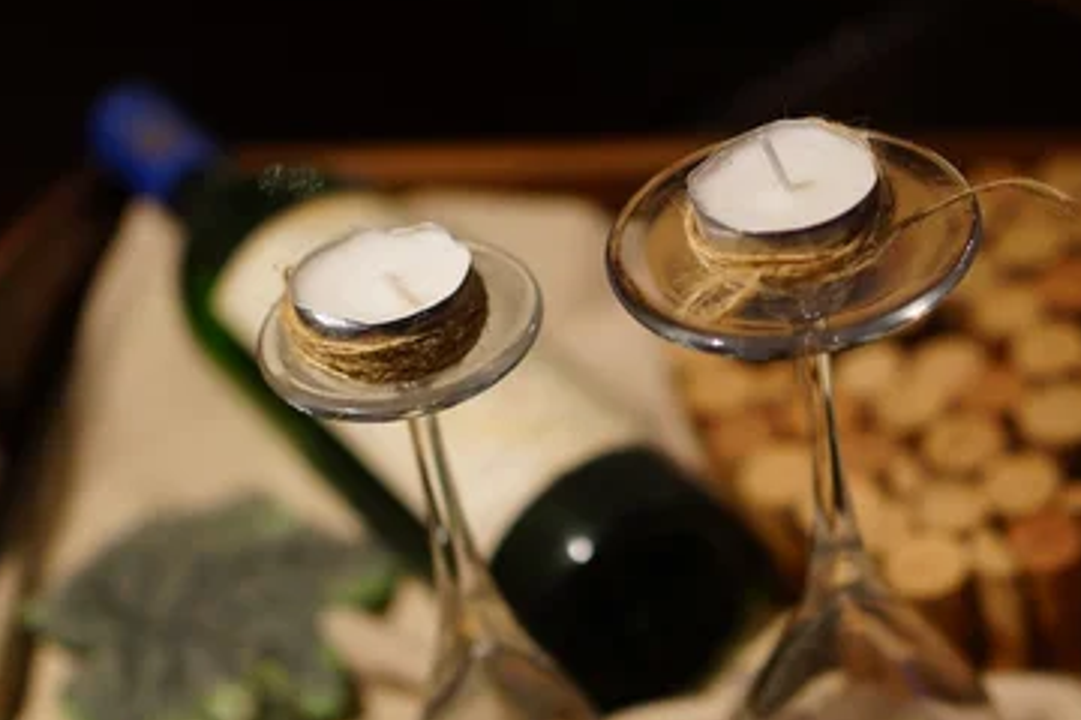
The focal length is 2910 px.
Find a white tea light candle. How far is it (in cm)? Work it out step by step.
Position in the image: (385, 304)
Edges: (283, 319), (484, 292)
Size in pixels = sqrt((484 - 283)**2 + (319 - 292)**2) = 203 px
Actual size ~ 4.1 cm
Depth = focal length * actual size / size in pixels = 2910 * 4.1 / 203 = 58.8 cm
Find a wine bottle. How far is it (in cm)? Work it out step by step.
Position in the image: (505, 445)
Edges: (91, 115), (722, 655)
Size in pixels = sqrt((722 - 91)**2 + (655 - 115)**2) = 831 px
Actual size ~ 21.5 cm
Depth = focal length * actual size / size in pixels = 2910 * 21.5 / 831 = 75.3 cm
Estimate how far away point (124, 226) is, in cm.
92.9
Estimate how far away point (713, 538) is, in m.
0.751
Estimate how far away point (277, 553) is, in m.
0.818
